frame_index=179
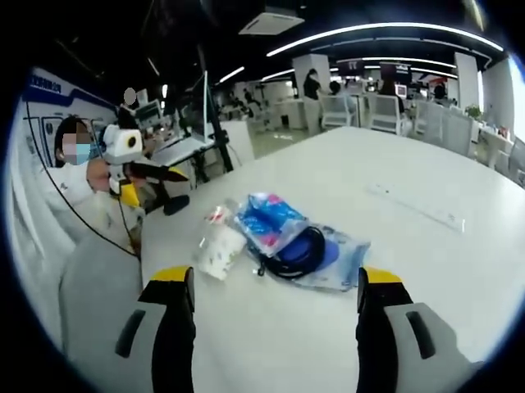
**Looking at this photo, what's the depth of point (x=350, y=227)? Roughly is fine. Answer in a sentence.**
Its depth is about 315 millimetres.

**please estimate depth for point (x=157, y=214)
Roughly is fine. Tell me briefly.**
Approximately 509 millimetres.

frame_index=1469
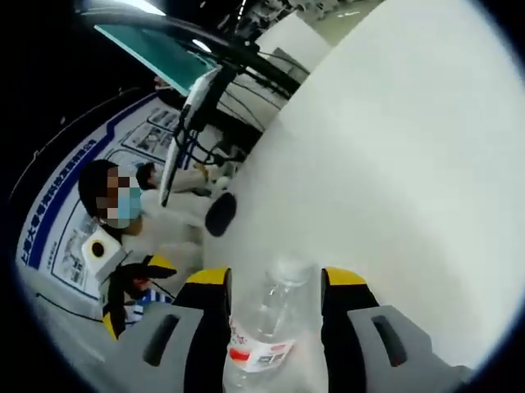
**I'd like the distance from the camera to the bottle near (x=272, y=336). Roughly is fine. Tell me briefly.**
Approximately 143 millimetres.

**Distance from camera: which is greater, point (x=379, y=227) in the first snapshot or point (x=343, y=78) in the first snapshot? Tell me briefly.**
Point (x=343, y=78) in the first snapshot.

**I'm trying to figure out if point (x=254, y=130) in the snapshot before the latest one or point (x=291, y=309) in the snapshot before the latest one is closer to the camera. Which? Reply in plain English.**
Looks like point (x=291, y=309) in the snapshot before the latest one.

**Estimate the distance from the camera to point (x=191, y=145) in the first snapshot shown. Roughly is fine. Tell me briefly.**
Depth: 569 millimetres.

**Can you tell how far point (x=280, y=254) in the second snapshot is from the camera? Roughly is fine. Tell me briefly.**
About 184 millimetres from the camera.

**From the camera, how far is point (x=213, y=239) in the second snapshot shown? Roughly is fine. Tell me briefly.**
Around 375 millimetres.

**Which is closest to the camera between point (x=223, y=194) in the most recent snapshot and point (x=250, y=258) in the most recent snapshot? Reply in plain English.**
Point (x=250, y=258) in the most recent snapshot, by the look of it.

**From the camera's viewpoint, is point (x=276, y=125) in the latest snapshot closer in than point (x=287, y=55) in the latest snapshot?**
Yes

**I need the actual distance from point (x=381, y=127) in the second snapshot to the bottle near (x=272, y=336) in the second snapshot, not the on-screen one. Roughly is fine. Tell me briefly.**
Approximately 243 millimetres.

